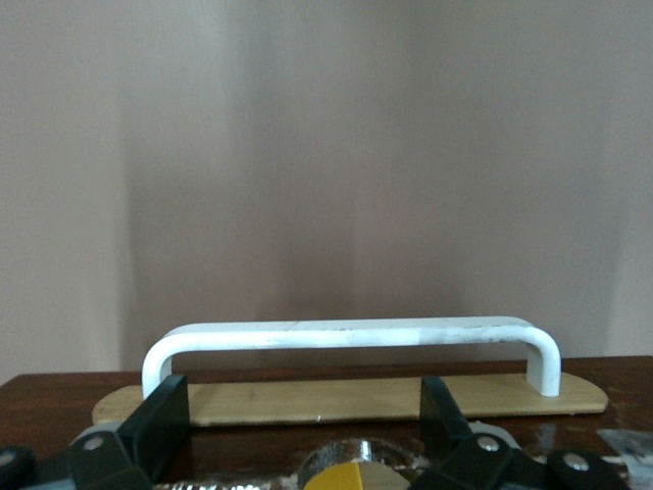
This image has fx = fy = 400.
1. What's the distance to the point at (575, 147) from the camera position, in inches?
11.6 in.
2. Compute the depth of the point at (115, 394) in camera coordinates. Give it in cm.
18.7 cm.
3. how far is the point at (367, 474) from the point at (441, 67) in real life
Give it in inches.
10.2 in.
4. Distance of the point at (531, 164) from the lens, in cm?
29.6 cm.
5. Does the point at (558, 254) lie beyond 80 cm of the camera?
No.
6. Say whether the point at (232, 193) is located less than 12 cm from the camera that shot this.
No.
